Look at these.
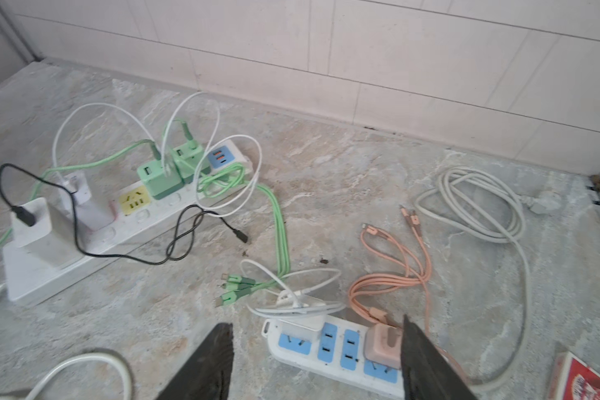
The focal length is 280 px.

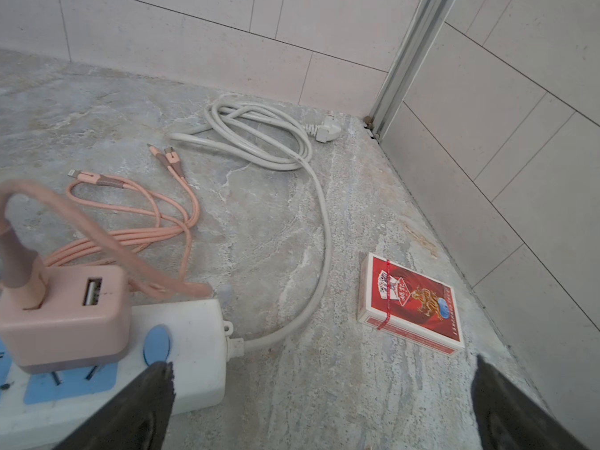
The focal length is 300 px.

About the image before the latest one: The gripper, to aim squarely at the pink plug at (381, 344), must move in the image down.
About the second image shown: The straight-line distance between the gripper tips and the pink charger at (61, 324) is 102 mm.
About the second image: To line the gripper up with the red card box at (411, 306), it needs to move 81 mm right.
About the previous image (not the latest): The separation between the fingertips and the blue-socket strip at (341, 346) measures 230 mm.
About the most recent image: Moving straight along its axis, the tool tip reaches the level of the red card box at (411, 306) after 129 mm.
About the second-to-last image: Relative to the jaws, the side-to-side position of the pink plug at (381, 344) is 63 mm right.
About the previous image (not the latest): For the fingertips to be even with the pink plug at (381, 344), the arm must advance 102 mm.
